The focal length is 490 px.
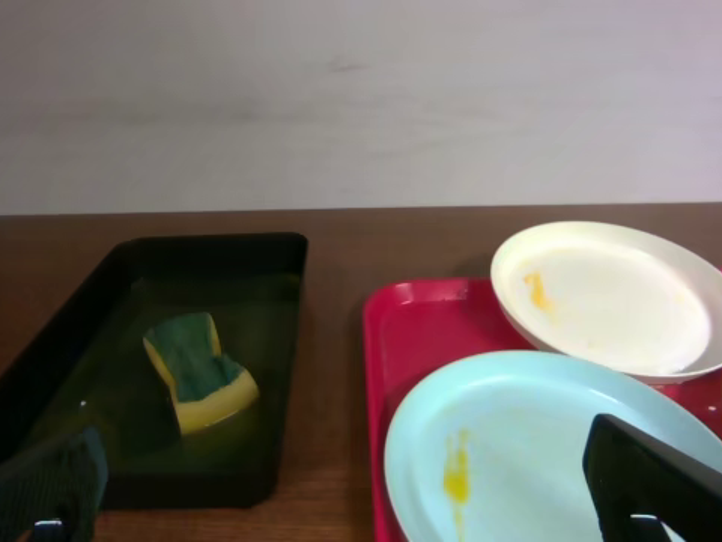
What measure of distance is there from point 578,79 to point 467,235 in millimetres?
213

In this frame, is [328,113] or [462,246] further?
[328,113]

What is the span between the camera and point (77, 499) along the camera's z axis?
0.278 ft

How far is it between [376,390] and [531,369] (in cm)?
10.6

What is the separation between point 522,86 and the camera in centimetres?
55.0

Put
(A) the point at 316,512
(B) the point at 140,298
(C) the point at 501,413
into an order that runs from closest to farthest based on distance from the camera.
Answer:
(A) the point at 316,512, (C) the point at 501,413, (B) the point at 140,298

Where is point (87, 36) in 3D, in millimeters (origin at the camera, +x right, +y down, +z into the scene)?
(-304, -261, 531)

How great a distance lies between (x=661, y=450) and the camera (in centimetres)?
7.8

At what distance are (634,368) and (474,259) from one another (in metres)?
0.189

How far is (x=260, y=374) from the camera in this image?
35.8cm

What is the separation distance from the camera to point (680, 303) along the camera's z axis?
397 mm

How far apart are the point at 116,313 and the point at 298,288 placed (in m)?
0.163

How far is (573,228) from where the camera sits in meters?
0.453

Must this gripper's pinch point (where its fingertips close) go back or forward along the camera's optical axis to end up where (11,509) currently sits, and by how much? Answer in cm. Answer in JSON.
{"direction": "back", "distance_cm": 2.7}

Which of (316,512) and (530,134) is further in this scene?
(530,134)

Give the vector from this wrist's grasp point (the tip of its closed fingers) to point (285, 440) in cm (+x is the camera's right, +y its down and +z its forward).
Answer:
(-4.5, 7.3, 21.2)

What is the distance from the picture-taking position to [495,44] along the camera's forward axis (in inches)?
20.81

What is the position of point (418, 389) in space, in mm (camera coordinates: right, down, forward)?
(37, 75, 313)

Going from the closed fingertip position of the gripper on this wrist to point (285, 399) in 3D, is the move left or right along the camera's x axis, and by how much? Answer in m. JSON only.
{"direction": "left", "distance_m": 0.045}

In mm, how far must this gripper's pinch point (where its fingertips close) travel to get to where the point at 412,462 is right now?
203

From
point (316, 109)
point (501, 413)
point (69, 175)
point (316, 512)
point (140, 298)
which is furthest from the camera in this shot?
point (69, 175)

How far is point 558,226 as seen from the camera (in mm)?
453

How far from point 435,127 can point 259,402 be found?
387 mm

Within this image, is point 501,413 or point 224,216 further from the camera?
point 224,216

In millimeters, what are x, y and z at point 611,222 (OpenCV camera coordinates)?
(288, -57, 568)

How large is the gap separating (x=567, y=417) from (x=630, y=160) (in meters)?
0.407

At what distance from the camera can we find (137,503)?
0.263 m
